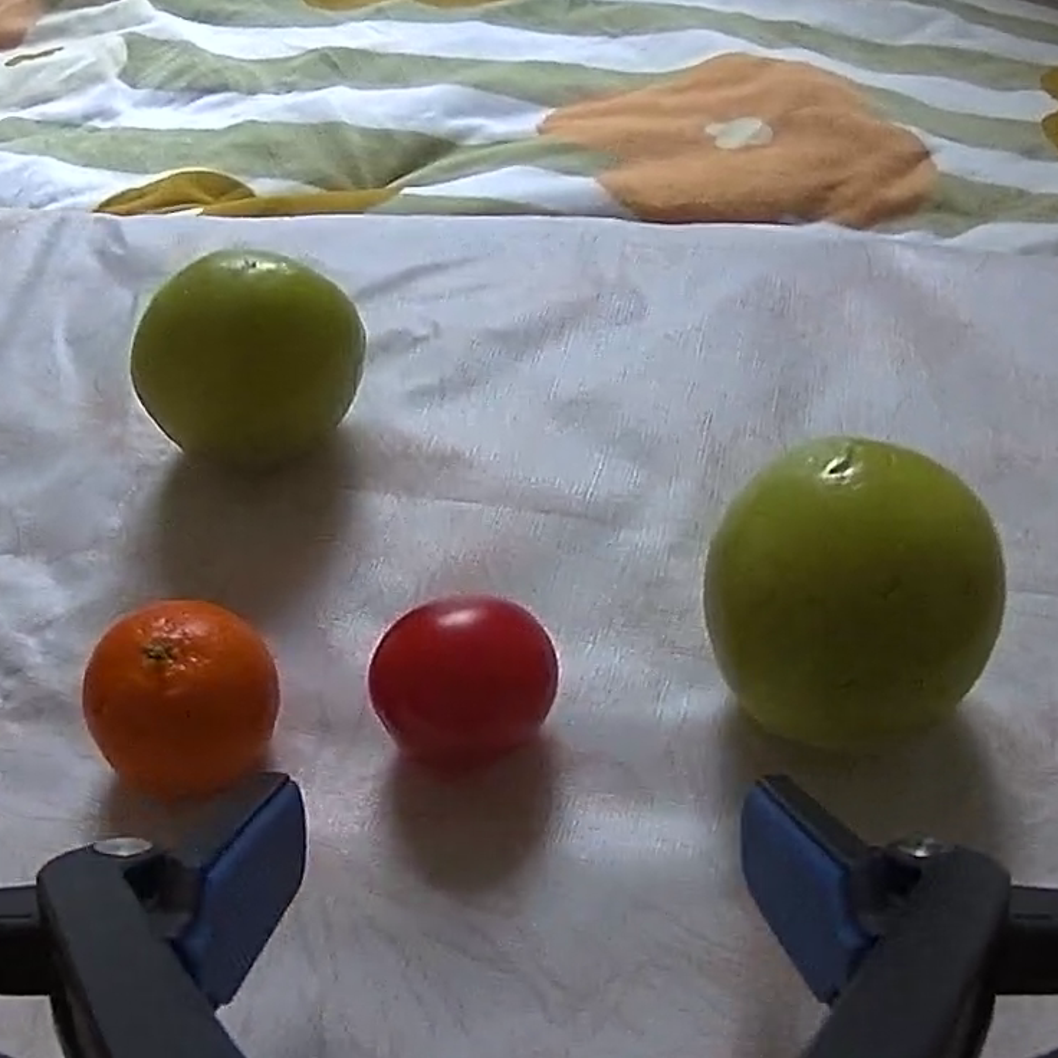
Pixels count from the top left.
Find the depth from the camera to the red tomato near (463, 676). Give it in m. 0.183 m
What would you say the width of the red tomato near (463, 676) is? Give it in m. 0.034 m
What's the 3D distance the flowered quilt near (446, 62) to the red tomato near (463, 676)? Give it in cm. 78.3 cm
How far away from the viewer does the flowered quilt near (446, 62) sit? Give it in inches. 32.9 in
